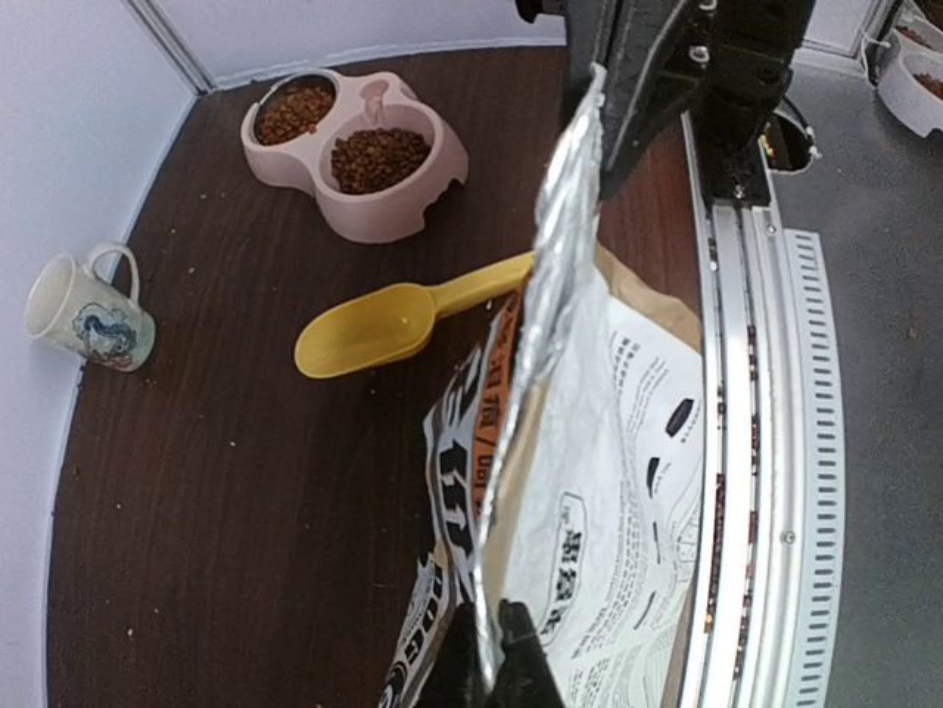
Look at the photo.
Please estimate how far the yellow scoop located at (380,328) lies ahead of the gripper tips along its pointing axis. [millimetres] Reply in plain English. The along-axis distance from the fingertips to the yellow scoop located at (380,328) works out to 315 mm.
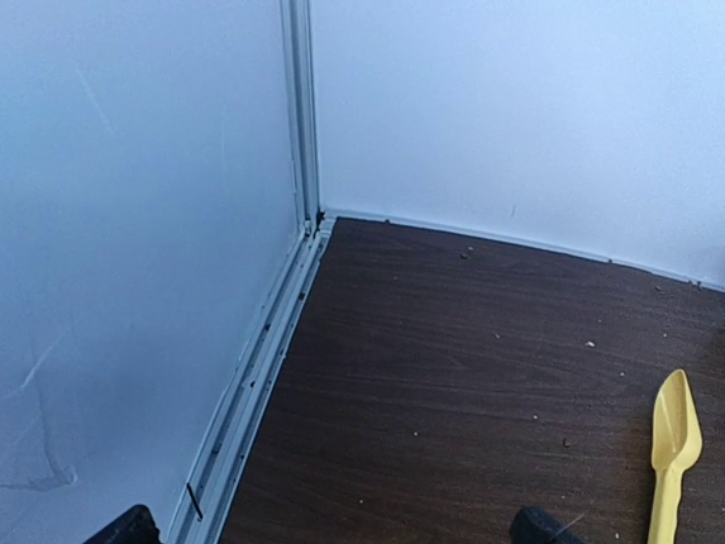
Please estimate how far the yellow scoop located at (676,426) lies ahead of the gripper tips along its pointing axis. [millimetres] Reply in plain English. The along-axis distance from the fingertips to the yellow scoop located at (676,426) works out to 192 mm.
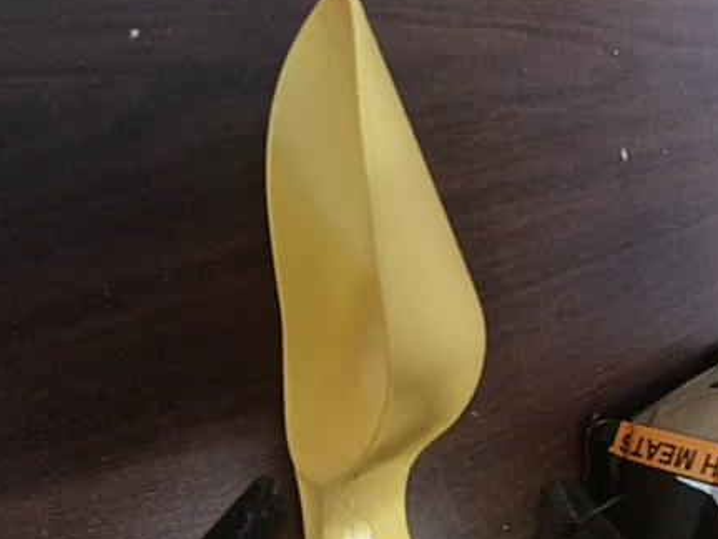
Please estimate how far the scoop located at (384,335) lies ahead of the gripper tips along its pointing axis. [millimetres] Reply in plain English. The along-axis distance from the fingertips to the scoop located at (384,335) works out to 23 mm.
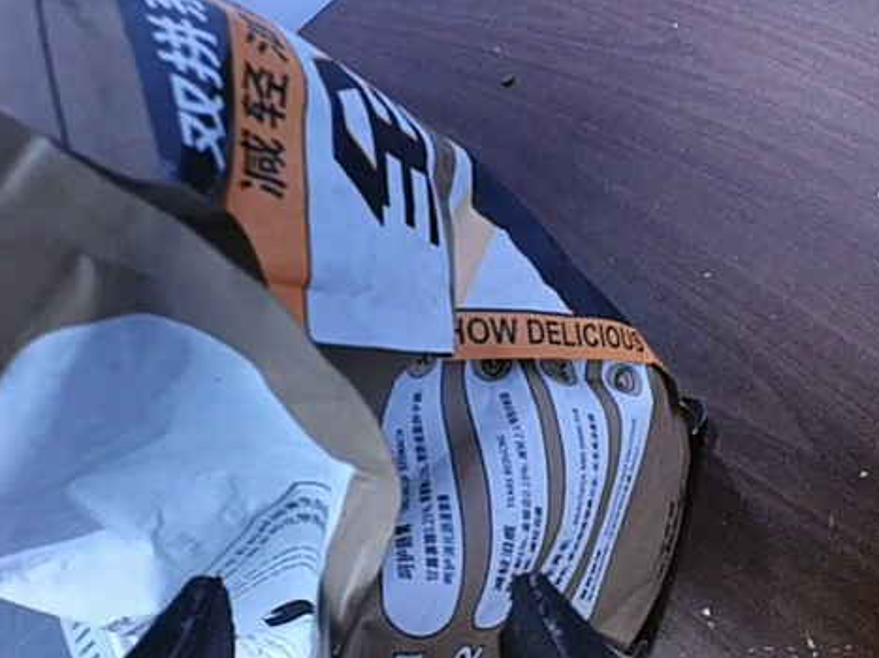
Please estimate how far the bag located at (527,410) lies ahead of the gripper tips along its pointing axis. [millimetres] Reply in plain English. The along-axis distance from the fingertips to the bag located at (527,410) works out to 66 mm.
